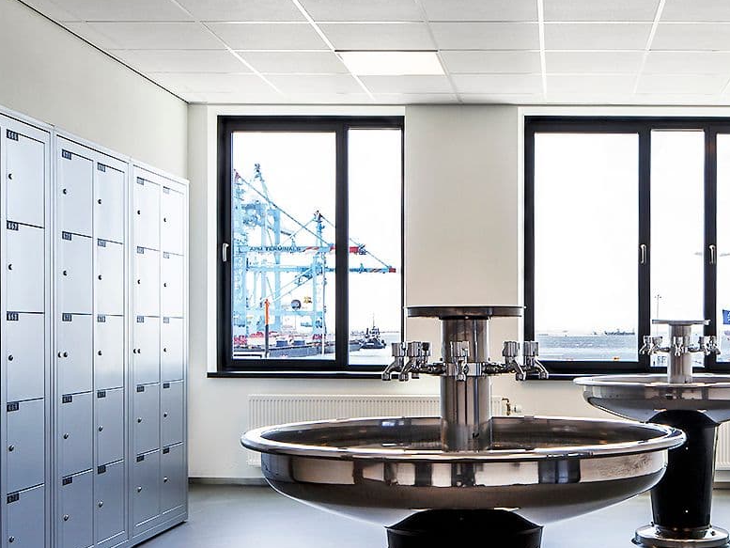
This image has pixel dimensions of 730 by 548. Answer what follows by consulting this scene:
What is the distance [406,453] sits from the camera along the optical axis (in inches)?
81.1

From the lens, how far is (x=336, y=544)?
5319 mm

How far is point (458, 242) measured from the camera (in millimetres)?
7299

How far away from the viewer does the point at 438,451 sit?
215cm

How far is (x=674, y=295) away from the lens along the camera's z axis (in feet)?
24.0

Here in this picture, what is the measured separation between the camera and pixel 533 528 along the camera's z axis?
2.51 metres

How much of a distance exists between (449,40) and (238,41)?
1136 millimetres

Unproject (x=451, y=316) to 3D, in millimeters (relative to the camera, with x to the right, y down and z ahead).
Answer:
(190, 92, 2303)

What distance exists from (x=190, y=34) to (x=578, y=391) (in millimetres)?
3469

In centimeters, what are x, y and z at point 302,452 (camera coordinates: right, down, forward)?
(-12, 35, 213)

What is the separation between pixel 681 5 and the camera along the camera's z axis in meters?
4.85

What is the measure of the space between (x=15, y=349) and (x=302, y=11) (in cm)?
206

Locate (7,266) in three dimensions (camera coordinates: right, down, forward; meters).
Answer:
(-1.39, -0.03, 4.40)

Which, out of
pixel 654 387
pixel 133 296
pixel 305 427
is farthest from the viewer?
pixel 133 296

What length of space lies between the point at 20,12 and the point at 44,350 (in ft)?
5.44

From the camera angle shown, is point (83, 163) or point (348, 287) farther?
point (348, 287)

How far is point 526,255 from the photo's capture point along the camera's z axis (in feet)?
24.5

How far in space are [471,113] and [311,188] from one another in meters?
1.26

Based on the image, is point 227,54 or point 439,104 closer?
point 227,54

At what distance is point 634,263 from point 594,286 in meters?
0.33

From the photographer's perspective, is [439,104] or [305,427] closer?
[305,427]

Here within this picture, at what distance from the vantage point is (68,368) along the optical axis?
4.89 metres

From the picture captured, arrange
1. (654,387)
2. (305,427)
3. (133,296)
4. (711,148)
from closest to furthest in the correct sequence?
(305,427), (654,387), (133,296), (711,148)
